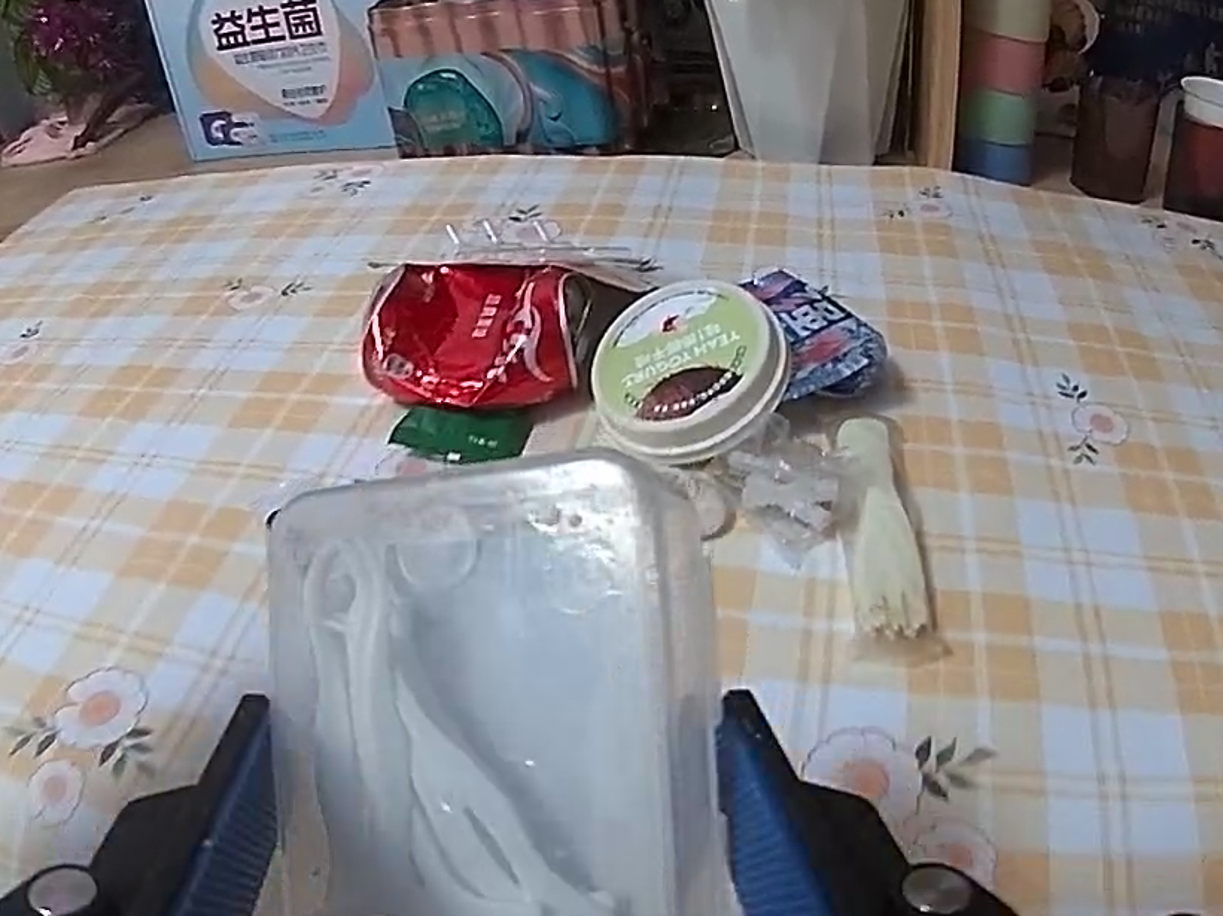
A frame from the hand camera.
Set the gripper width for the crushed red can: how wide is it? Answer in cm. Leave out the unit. 10.5
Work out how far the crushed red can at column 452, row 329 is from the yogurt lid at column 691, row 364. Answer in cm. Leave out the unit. 11.7
